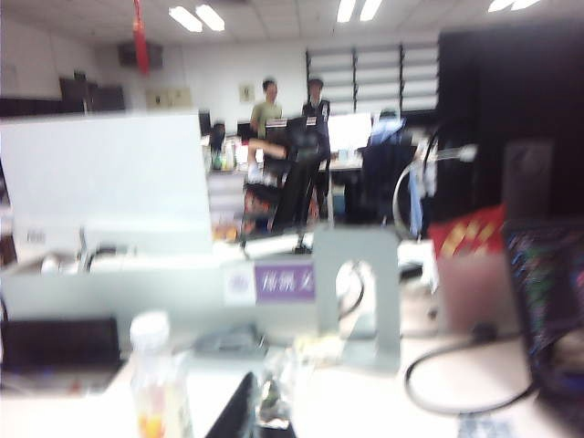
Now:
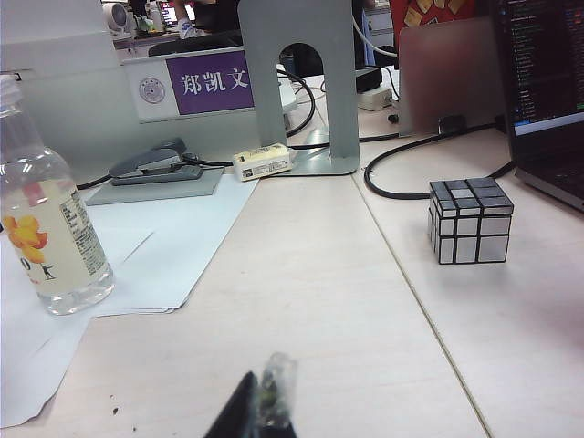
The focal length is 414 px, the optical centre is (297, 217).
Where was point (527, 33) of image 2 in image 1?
[539, 287]
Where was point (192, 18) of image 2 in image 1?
[260, 164]
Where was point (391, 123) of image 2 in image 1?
[430, 319]
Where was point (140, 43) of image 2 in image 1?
[213, 177]
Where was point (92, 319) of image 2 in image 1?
out of view
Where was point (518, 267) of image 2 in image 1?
out of view
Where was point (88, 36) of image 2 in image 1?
[194, 230]
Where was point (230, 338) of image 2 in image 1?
out of view
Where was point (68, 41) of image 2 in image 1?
[179, 233]
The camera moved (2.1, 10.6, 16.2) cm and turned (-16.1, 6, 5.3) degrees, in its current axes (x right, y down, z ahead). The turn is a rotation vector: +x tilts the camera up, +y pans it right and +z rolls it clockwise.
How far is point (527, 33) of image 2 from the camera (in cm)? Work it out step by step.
Same point in image 1: (539, 287)
Lens distortion: small
Corrected for the turn = (539, 287) rotated by (16.1, -6, -5.3) degrees = (484, 150)
Disparity in y = 150 - 33 = 117 px
Pixels from centre = 150 - 217 = -67 px
Depth = (focal length · move down - pixels from centre · move ahead) / disparity = (414 · 10.6 - (-67) · 16.2) / 117 = (4388.4 - (-1085.4)) / 117 = 5473.8 / 117 = 46.8 cm
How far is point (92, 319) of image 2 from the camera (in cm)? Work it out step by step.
Same point in image 1: out of view, so can't triangulate
Estimated depth ≈ 36.6 cm
